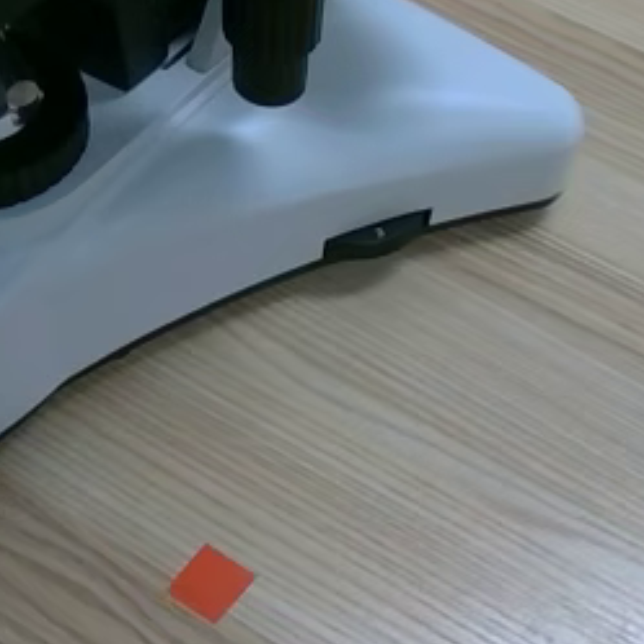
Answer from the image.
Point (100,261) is 6 cm above the table.
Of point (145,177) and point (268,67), point (145,177) is lower.
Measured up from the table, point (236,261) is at 3 cm.
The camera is 28 cm above the table.
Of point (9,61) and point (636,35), point (9,61) is higher.
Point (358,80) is 5 cm above the table.
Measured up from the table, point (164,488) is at 0 cm.
